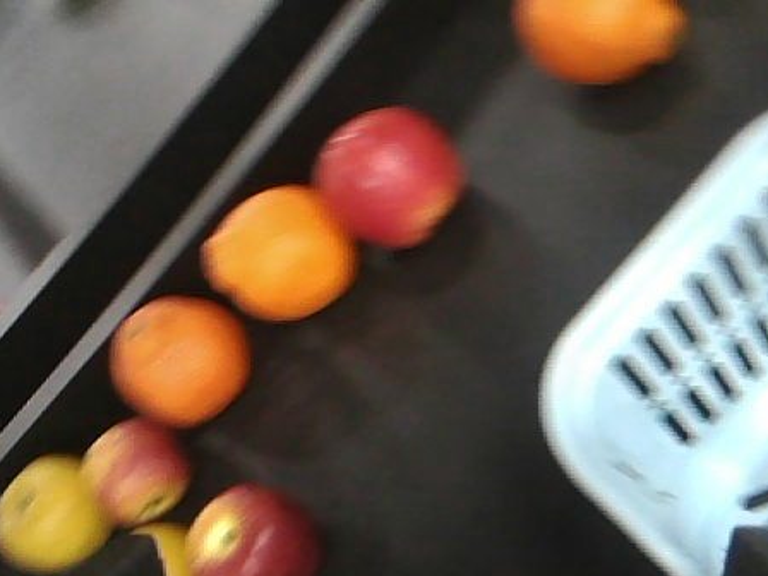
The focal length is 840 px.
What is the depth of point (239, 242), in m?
0.578
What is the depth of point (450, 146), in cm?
63.9
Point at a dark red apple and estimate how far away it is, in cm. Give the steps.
Pixel: (134, 467)
Opposite edges: (113, 426), (161, 513)
Apparent size = √((161 - 113)² + (513 - 426)²) = 99 px
True size ≈ 7.2 cm
Depth = focal length × true size / apparent size = 840 × 7.2 / 99 = 61.1 cm
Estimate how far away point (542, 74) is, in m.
0.621
